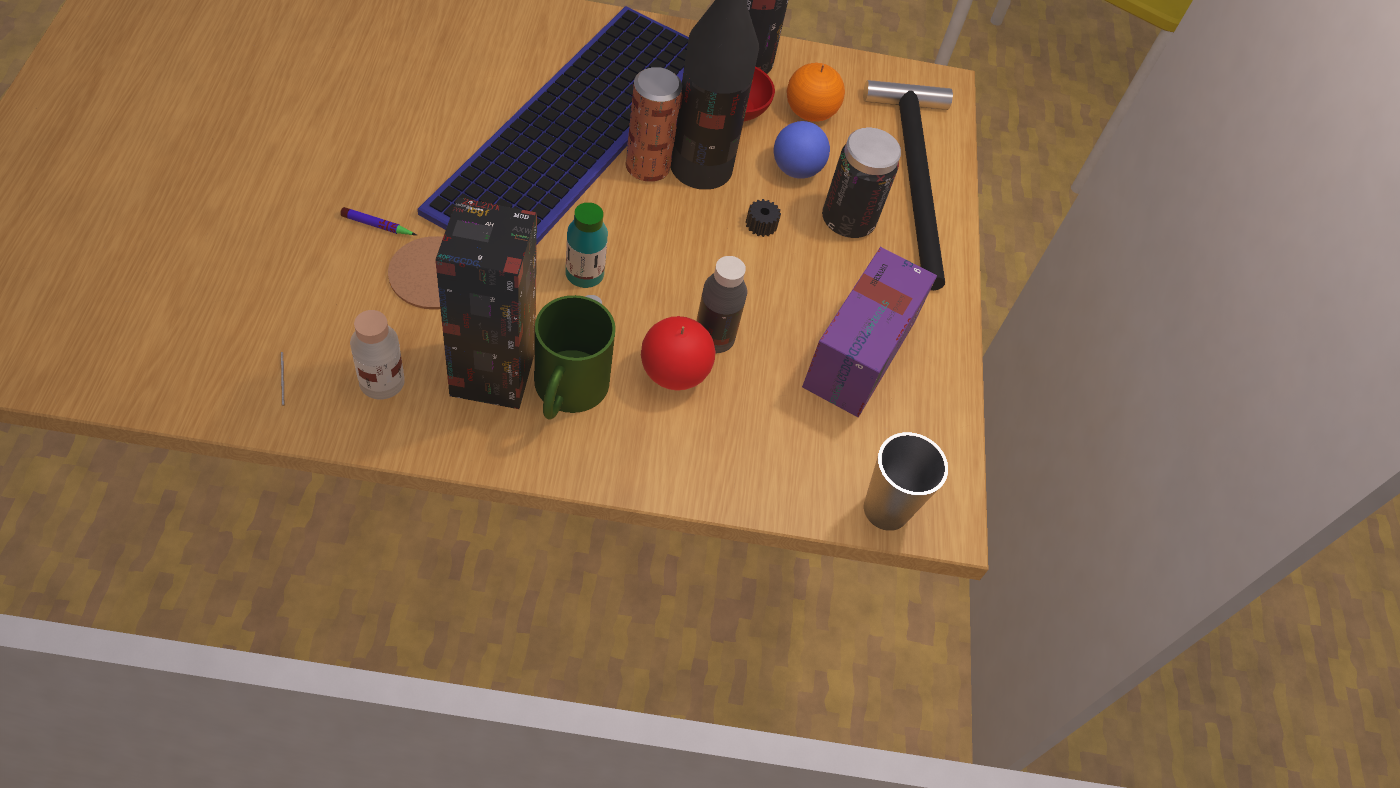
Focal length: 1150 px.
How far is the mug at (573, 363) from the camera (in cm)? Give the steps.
Actual span ~ 11.7 cm
Opposite edges: (572, 412), (576, 295)
Apparent span = sqrt((576 - 572)**2 + (412 - 295)**2) = 117 px
Depth = focal length * actual span / apparent span = 1150 * 11.7 / 117 = 115.0 cm
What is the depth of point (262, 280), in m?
1.20
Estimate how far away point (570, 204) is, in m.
1.30
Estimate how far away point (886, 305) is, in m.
1.18
